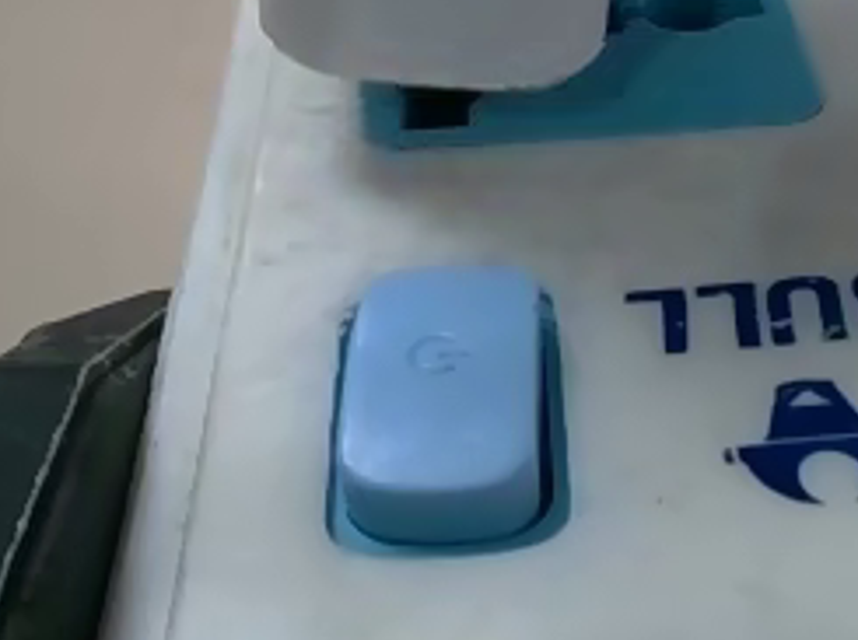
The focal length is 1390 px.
### Find the true width of the blue button at [436, 438]. Give it in cm.
about 1.0 cm

### Estimate depth: the blue button at [436, 438]. Give it in cm.
about 6.7 cm

